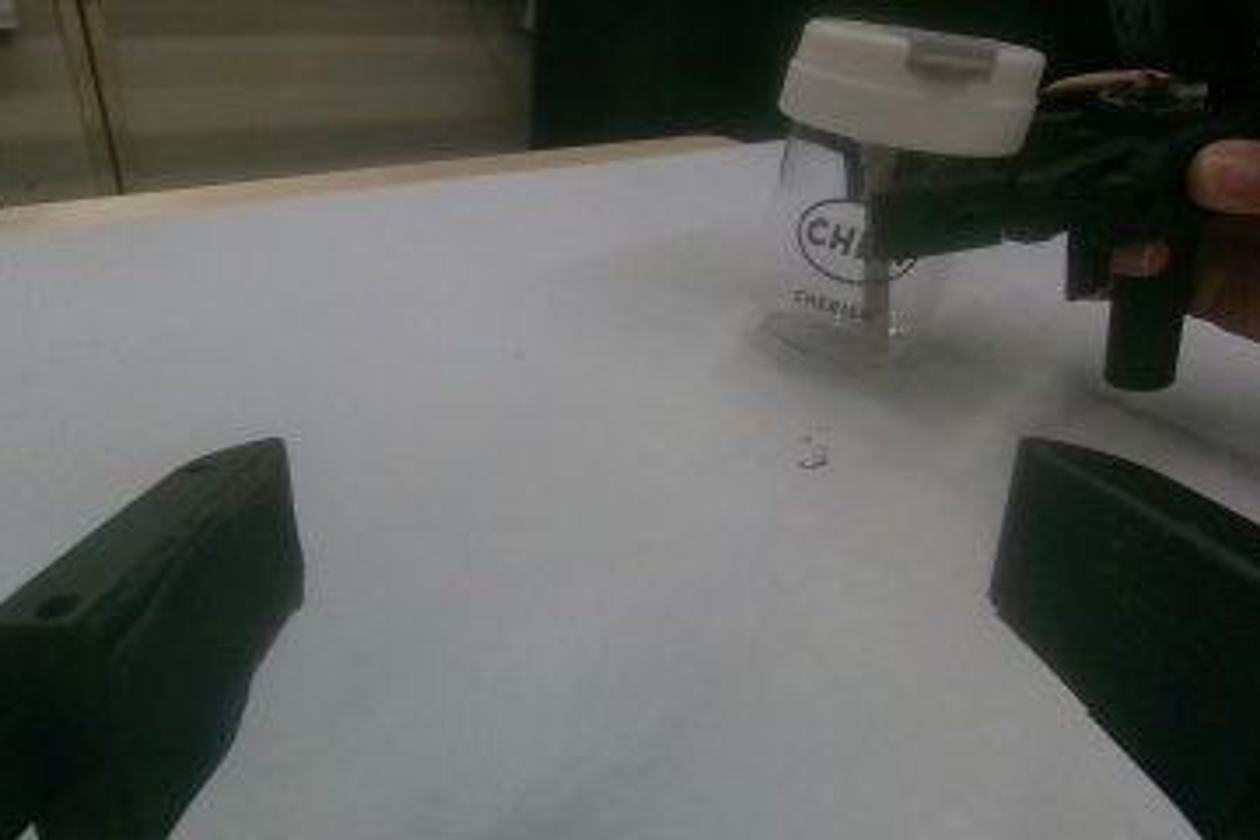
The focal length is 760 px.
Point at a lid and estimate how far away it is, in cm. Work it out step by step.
Location: (904, 89)
Opposite edges: (788, 72), (1034, 107)
Apparent span = sqrt((1034 - 788)**2 + (107 - 72)**2) = 248 px
Physical span ~ 7.8 cm
Depth = focal length * physical span / apparent span = 760 * 7.8 / 248 = 23.9 cm
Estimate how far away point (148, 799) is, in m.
0.062
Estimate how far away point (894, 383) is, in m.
0.307
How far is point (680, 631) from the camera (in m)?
0.186
